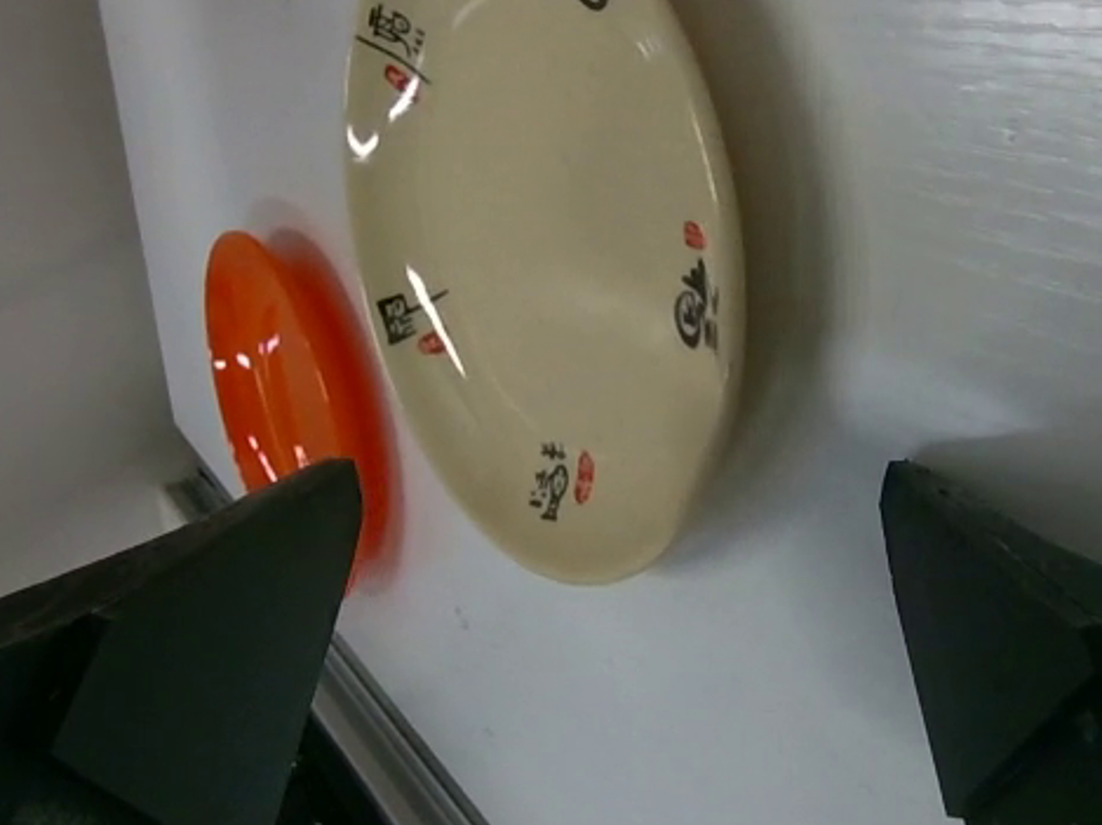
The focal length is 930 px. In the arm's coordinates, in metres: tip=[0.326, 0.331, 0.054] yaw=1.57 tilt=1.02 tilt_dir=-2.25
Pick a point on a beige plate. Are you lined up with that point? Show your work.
Beige plate: pixel (546, 208)
Going straight down, the gripper lands at: (730, 447)
Gap right in the image ≈ -0.072 m
Gap up in the image ≈ 0.033 m
Image right, in the arm's axes = (cos(yaw), sin(yaw)) = (cos(1.57), sin(1.57)) = (0.001, 1.000)
Image up, in the arm's axes = (-sin(yaw), cos(yaw)) = (-1.000, 0.001)
Move = gap right · image right + gap up · image up = -0.072 · (0.001, 1.000) + 0.033 · (-1.000, 0.001) = (-0.033, -0.072) m
Goal = tip + move = (0.326, 0.331) + (-0.033, -0.072) = (0.293, 0.259) m
Length of the move = √((-0.033)² + (-0.072)²) = 0.079 m
Lined up (within 0.02 m)? 0.079 ≥ 0.02, so no
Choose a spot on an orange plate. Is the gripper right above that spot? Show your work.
Orange plate: pixel (294, 384)
Going straight down, the gripper lands at: (730, 447)
Gap right in the image ≈ -0.243 m
Gap up in the image ≈ -0.052 m, ignoring height (the point only appears above the landing spot because of the viewpoint)
Image right, in the arm's axes = (cos(yaw), sin(yaw)) = (cos(1.57), sin(1.57)) = (0.001, 1.000)
Image up, in the arm's axes = (-sin(yaw), cos(yaw)) = (-1.000, 0.001)
Move = gap right · image right + gap up · image up = -0.243 · (0.001, 1.000) + (-0.052) · (-1.000, 0.001) = (0.052, -0.243) m
Goal = tip + move = (0.326, 0.331) + (0.052, -0.243) = (0.378, 0.088) m
Length of the move = √(0.052² + (-0.243)²) = 0.249 m
Lined up (within 0.02 m)? 0.249 ≥ 0.02, so no
